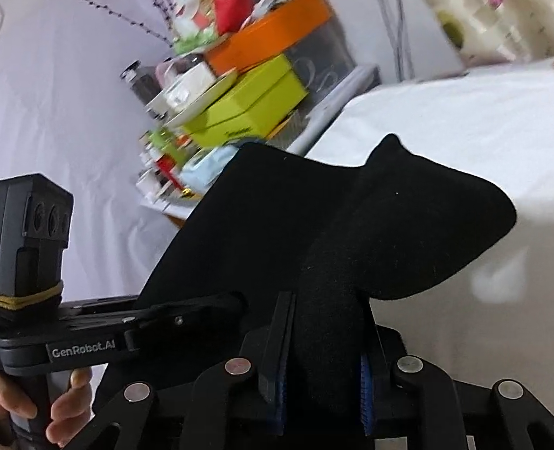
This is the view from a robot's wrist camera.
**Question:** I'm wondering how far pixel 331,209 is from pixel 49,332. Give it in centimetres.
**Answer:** About 17.4 centimetres

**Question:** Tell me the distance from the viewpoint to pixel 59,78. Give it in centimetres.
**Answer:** About 86.0 centimetres

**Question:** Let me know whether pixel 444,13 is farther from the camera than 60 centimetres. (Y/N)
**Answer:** N

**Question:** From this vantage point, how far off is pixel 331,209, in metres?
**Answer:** About 0.206 metres

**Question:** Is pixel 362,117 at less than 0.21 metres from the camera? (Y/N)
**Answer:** N

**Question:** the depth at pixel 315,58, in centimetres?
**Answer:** About 62.7 centimetres

